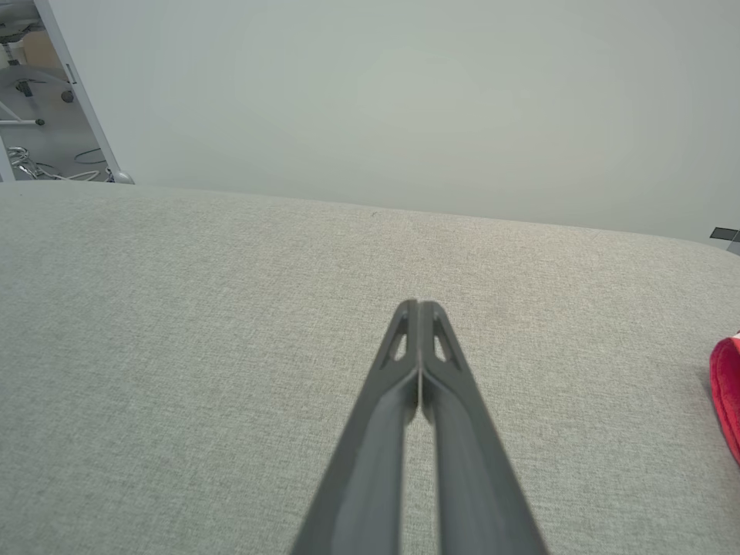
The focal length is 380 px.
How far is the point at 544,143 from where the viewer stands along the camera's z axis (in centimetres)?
55.5

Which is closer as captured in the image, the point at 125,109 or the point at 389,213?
the point at 389,213

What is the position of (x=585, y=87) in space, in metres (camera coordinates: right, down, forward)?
(0.297, -0.263, 0.491)

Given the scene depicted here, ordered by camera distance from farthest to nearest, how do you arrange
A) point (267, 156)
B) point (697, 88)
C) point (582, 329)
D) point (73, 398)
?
point (267, 156)
point (697, 88)
point (582, 329)
point (73, 398)

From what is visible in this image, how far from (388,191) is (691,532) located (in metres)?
0.604

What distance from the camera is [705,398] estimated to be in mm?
235

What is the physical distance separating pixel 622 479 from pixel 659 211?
1.753ft

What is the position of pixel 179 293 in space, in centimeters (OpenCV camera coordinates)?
(-15.7, 1.3, 33.0)

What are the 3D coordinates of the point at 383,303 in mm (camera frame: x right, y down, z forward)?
(12, 21, 313)

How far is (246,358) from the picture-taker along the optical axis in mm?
274

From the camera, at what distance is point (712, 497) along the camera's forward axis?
0.189 metres

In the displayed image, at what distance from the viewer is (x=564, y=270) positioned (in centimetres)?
34.9

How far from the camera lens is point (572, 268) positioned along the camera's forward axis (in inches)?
13.93

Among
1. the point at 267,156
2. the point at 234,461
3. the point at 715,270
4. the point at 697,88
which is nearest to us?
the point at 234,461

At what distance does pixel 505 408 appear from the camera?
0.236 m

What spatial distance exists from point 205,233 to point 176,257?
46 mm

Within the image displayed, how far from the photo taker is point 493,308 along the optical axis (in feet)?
1.007

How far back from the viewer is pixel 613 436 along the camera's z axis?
8.57 inches

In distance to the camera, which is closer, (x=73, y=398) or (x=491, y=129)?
(x=73, y=398)

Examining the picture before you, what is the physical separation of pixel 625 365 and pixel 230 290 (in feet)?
1.036

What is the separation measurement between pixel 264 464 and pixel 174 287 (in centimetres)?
18.6

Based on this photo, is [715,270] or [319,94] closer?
[715,270]

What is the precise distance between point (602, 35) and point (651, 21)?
5.7 cm
